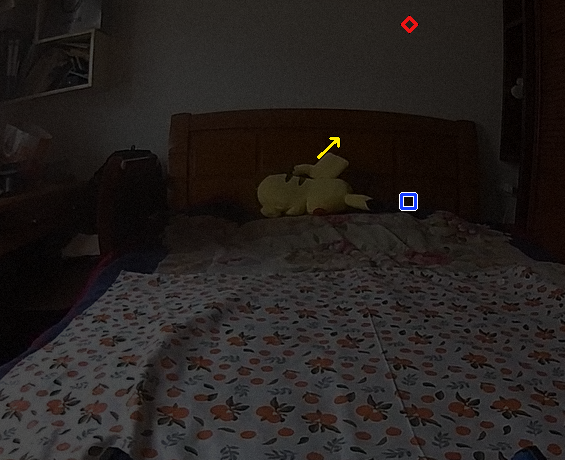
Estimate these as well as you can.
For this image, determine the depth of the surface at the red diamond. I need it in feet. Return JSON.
{"answer_ft": 7.0}
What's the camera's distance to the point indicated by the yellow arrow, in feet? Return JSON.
{"answer_ft": 7.0}
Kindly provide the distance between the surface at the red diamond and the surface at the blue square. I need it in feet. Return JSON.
{"answer_ft": 3.1}
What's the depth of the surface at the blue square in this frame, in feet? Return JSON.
{"answer_ft": 6.9}
